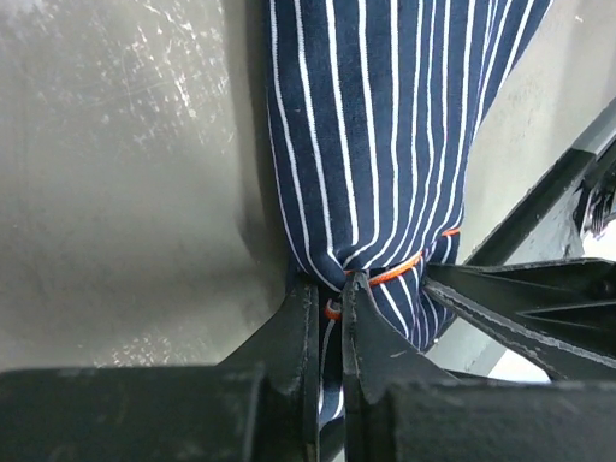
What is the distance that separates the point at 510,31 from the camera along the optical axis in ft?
0.453

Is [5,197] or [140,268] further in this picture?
[140,268]

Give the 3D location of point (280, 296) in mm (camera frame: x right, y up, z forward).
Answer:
(-8, -21, 150)

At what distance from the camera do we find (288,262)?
0.471ft

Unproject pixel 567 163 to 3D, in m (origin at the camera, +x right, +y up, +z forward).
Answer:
(0.191, 0.050, 0.335)

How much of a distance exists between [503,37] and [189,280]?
0.115 metres

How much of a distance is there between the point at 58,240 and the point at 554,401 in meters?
0.090

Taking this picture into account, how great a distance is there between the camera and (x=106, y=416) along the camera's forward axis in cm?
3.3

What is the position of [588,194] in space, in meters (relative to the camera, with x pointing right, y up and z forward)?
(0.214, 0.028, 0.345)

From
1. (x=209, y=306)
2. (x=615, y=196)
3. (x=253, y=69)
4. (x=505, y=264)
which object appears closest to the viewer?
(x=253, y=69)

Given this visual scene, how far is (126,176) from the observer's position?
0.097 metres

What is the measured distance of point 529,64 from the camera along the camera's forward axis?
0.671 ft

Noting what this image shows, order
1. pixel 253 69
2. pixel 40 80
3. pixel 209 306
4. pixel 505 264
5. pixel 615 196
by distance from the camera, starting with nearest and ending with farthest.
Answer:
pixel 40 80
pixel 253 69
pixel 209 306
pixel 505 264
pixel 615 196

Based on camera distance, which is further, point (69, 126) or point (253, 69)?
point (253, 69)

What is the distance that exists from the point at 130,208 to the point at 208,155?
21 mm

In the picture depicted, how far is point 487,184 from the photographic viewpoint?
22.9cm

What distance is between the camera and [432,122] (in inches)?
5.19

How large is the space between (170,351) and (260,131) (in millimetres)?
63

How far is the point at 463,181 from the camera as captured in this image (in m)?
0.155

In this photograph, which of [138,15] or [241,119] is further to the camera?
[241,119]

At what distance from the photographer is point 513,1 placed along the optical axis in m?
0.132

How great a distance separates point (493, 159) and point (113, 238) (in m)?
0.180

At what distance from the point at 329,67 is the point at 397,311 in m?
0.083
